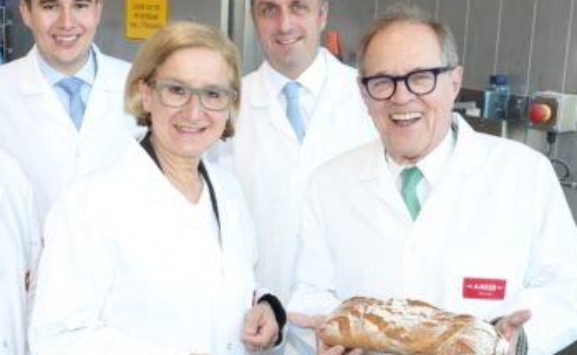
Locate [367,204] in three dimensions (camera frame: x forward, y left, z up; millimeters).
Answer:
(1819, -168, -59)

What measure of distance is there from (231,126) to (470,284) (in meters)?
0.59

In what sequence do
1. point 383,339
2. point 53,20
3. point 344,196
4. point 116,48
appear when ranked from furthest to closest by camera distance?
point 116,48 > point 53,20 > point 344,196 > point 383,339

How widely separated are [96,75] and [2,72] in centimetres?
27

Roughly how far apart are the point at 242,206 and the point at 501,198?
554mm

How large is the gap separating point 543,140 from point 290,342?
1.07 m

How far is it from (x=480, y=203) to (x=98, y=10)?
47.1 inches

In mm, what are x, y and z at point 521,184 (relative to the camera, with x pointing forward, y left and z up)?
(1775, -478, -17)

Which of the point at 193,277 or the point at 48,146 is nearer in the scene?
the point at 193,277

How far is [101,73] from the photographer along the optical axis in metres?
2.36

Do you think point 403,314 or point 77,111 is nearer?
point 403,314

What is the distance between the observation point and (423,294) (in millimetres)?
1752

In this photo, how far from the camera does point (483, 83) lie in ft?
9.22

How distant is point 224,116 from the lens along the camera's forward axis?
1.71 meters

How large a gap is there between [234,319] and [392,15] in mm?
690

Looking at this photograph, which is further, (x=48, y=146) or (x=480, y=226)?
(x=48, y=146)

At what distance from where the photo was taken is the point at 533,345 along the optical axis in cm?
163

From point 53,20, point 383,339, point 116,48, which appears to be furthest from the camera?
point 116,48

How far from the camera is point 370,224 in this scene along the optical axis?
1808 mm

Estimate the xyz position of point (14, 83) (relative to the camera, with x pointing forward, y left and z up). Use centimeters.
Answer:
(232, 76, 26)

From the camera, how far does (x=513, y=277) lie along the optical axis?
5.68ft

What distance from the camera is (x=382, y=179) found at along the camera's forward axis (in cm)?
180

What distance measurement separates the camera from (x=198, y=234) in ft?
5.57
